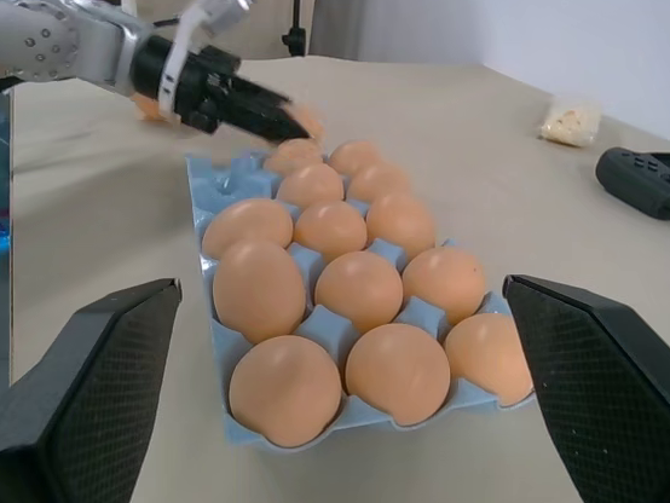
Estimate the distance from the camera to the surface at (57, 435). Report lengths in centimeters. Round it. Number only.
6
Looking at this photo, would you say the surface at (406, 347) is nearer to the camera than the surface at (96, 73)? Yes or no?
Yes
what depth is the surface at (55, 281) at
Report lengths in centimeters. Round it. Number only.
26
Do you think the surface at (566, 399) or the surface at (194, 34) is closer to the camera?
surface at (566, 399)
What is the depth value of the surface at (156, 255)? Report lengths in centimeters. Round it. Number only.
29
